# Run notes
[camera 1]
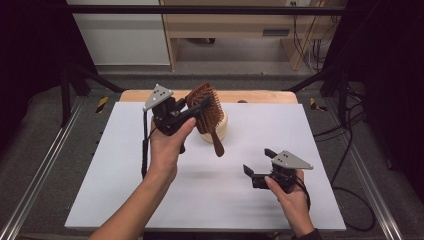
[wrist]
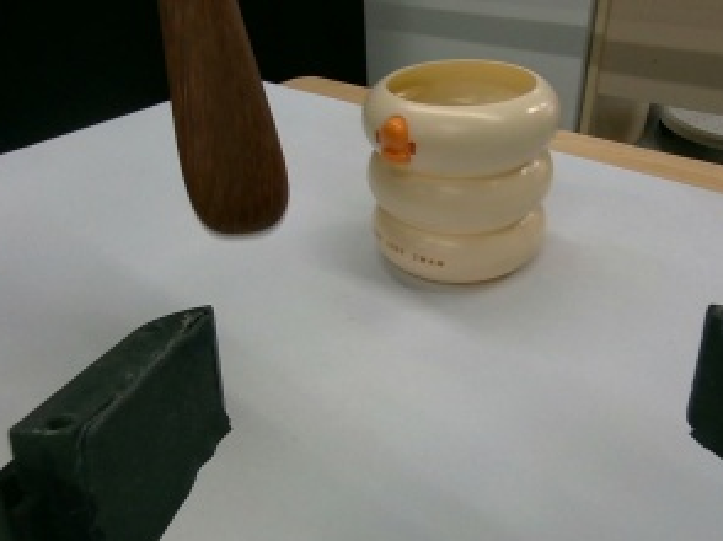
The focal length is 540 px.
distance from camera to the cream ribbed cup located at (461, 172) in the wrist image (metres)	0.256
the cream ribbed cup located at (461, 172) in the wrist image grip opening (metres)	0.096
